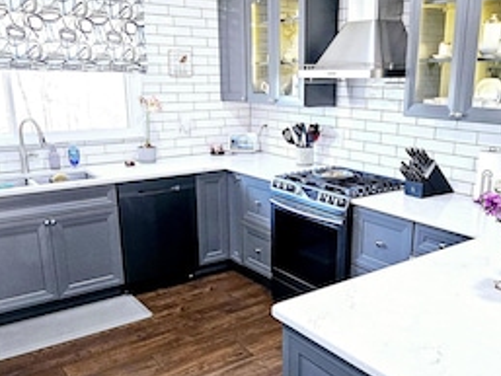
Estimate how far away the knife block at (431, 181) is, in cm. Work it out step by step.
Endpoints: (405, 193), (446, 177)
Physical size ≈ 25.4 cm
Size in the image = √((446 - 405)² + (193 - 177)²) = 44 px
Focal length ≈ 510 px
Depth = focal length × physical size / size in the image = 510 × 25.4 / 44 = 294.4 cm
